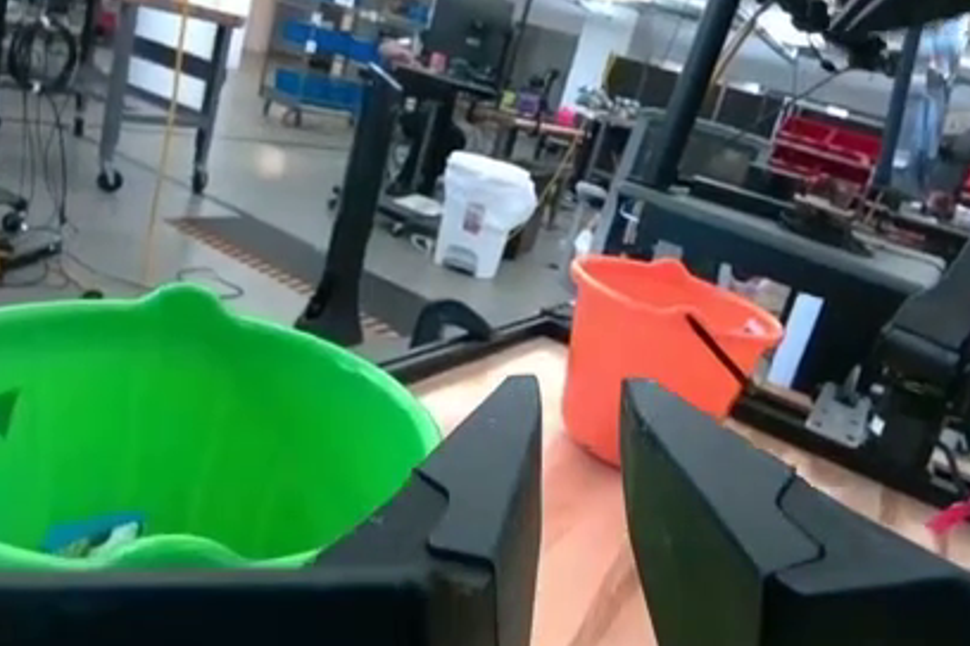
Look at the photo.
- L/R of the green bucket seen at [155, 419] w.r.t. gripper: left
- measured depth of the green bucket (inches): 11.2
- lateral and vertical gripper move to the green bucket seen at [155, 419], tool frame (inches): left 5.7 / down 3.6
